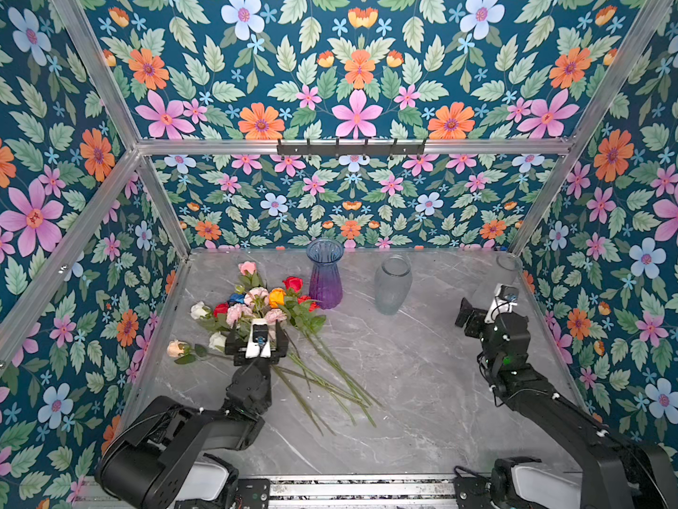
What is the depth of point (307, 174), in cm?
102.8
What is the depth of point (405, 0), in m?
0.703
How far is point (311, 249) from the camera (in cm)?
93.8
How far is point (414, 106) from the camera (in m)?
0.875
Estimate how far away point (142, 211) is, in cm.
101.8
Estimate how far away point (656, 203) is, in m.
0.727
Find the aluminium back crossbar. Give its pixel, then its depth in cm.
(355, 148), 94.3 cm
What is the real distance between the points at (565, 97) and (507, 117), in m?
0.136
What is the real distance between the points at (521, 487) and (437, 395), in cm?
29.4
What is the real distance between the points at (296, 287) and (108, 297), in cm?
48.7
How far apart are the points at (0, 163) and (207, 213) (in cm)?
56.9
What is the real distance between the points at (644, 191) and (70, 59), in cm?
127.0
